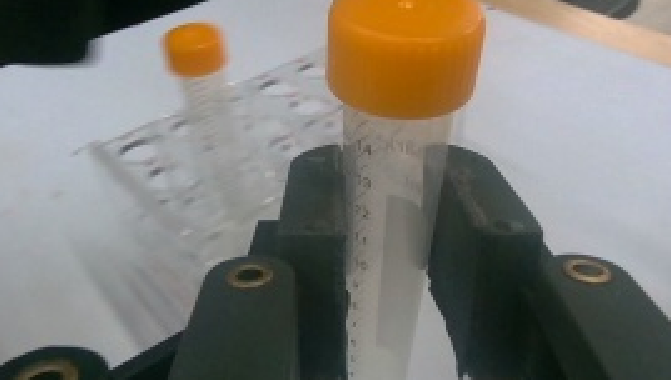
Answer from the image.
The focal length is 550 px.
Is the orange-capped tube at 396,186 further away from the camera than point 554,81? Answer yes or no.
No.
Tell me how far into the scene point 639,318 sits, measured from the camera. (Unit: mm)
62
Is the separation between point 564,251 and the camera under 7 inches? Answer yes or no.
No.
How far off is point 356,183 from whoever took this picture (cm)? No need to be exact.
8
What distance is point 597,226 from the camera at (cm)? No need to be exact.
28
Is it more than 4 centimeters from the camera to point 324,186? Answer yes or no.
Yes.
